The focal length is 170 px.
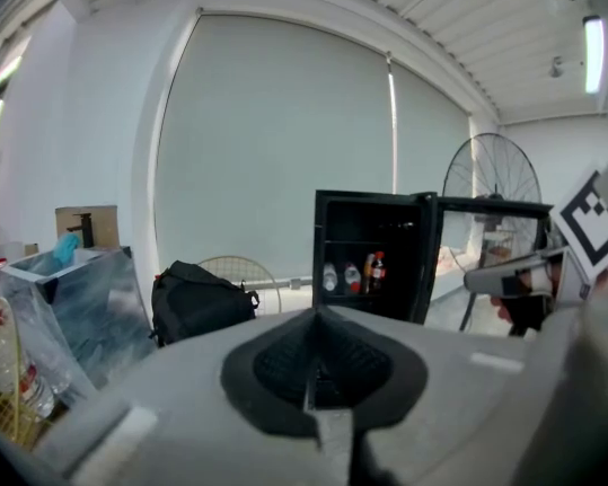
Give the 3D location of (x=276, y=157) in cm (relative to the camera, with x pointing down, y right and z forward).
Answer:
(-55.9, -18.2, 102.3)

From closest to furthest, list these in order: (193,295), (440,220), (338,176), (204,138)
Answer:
(440,220), (193,295), (204,138), (338,176)

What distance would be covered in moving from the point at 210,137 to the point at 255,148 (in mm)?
304

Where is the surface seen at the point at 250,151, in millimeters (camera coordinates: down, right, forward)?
(-579, -345, 972)

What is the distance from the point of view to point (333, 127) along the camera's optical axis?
1.062 meters

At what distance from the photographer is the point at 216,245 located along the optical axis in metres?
1.048

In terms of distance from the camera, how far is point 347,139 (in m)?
1.108

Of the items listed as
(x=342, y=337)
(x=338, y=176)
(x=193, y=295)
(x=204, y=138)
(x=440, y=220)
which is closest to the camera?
(x=342, y=337)

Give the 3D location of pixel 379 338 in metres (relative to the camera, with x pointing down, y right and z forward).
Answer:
(0.045, 0.034, 0.069)

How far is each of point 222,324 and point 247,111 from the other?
47.76 inches

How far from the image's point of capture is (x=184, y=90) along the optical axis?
0.745 metres

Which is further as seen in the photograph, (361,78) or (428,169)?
(428,169)

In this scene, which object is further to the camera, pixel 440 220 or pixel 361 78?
pixel 361 78

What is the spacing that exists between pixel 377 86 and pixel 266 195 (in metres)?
1.379

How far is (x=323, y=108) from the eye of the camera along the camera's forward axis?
1.009 metres

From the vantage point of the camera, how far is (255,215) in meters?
1.077

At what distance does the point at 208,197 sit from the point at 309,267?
84.3 centimetres

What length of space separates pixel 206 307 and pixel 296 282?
0.711 metres

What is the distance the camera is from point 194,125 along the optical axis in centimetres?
83.6

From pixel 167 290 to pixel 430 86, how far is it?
9.655 ft

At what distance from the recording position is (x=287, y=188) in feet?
3.578

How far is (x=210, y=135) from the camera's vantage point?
0.881 m

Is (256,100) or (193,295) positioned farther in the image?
(256,100)
